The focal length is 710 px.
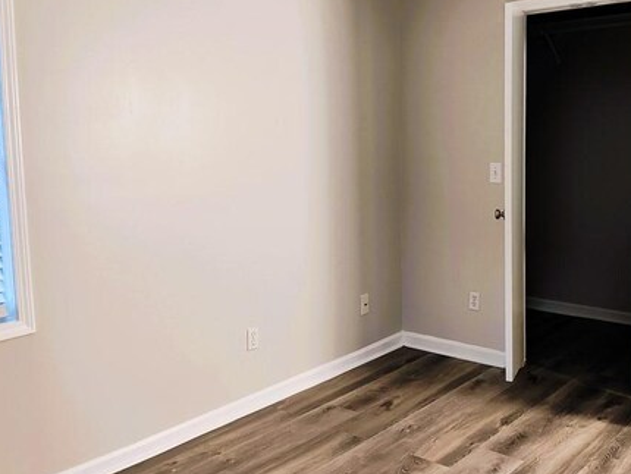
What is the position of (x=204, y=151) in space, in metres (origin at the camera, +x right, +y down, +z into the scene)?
(-0.51, -0.39, 3.31)

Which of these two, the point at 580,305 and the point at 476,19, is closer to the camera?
the point at 476,19

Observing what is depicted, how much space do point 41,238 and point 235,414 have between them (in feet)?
4.39

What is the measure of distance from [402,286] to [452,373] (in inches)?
27.6

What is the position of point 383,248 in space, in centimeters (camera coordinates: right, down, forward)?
(42, 7, 440)

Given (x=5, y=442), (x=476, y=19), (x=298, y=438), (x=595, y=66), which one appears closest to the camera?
(x=5, y=442)

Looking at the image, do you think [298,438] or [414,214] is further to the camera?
[414,214]

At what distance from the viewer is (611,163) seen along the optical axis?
4857 millimetres

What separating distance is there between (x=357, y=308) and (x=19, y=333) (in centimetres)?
202

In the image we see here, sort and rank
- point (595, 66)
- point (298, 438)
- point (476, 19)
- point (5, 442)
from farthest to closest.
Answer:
point (595, 66)
point (476, 19)
point (298, 438)
point (5, 442)

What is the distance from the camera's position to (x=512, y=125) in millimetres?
3732

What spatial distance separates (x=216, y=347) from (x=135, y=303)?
52cm

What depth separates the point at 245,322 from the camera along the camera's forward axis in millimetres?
3590

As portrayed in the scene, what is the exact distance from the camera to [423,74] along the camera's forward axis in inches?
167

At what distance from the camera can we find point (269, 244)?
3.67 meters

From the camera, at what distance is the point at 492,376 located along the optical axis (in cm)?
402

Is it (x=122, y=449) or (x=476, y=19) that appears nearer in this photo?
(x=122, y=449)

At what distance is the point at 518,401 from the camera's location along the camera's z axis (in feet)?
12.0

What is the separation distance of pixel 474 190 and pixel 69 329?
2341mm

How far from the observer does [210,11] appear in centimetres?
325

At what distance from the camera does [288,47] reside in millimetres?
3649

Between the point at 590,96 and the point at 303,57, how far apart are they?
2322 millimetres

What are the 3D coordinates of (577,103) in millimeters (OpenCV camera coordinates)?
(1884, -959, 4960)
